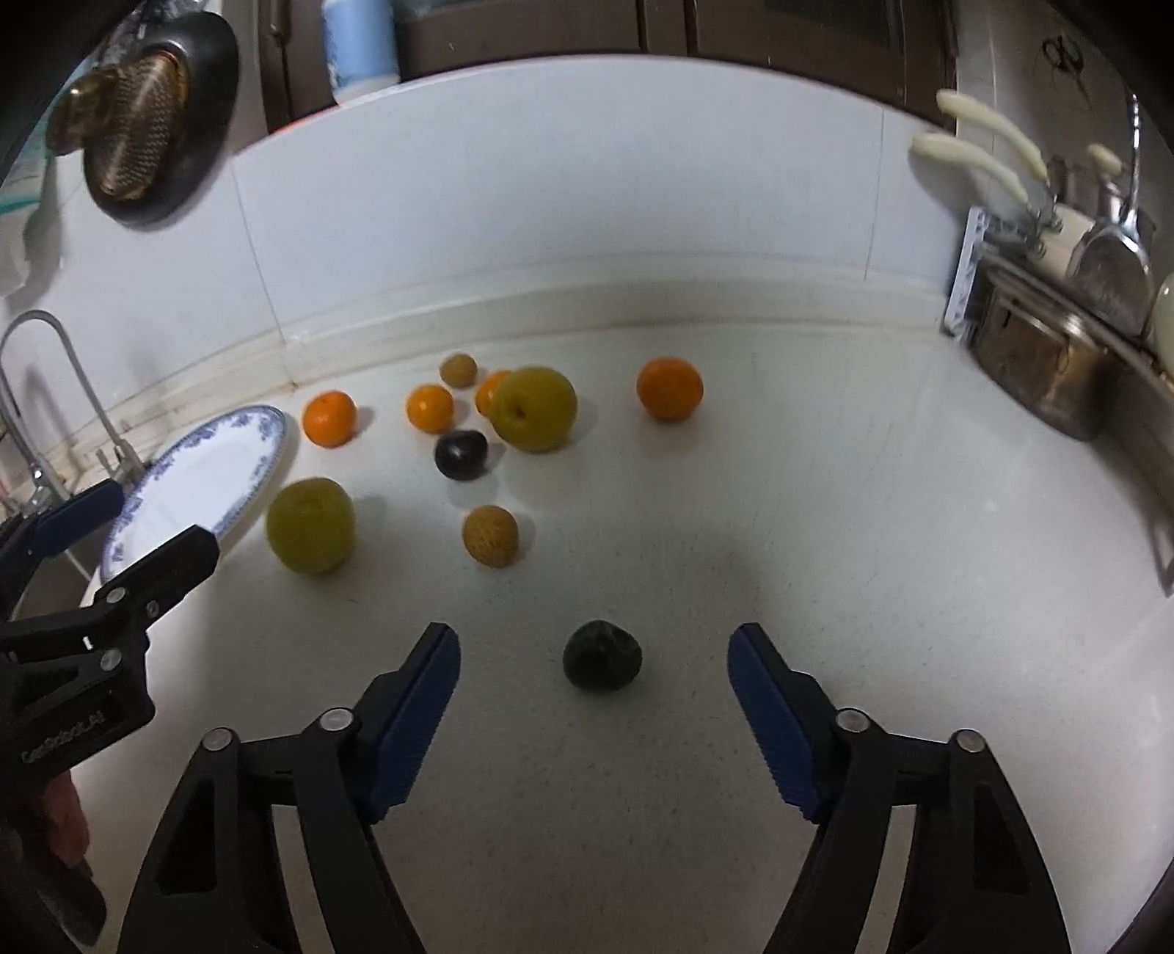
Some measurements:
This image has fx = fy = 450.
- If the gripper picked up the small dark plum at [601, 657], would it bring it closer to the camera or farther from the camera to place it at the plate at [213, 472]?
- Farther.
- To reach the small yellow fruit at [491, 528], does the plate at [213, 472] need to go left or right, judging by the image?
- Right.
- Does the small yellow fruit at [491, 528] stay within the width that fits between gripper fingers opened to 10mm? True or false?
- False.
